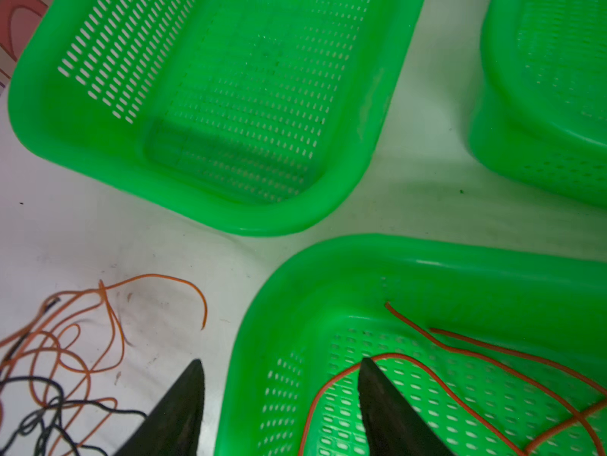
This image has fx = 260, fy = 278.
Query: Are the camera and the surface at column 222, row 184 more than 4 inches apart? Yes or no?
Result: Yes
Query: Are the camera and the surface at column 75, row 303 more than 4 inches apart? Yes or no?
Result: Yes
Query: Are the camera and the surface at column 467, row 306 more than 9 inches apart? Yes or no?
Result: No
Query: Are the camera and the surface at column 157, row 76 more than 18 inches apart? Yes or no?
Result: No
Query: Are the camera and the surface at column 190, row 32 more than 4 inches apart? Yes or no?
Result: Yes
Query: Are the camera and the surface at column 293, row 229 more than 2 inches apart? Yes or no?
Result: Yes
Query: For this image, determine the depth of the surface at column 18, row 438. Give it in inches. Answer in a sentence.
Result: The surface at column 18, row 438 lies at roughly 7.8 inches from the camera.
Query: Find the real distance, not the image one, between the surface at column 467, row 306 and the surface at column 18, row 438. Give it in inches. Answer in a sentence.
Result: The segment joining the surface at column 467, row 306 and the surface at column 18, row 438 has a length of 14.7 inches.
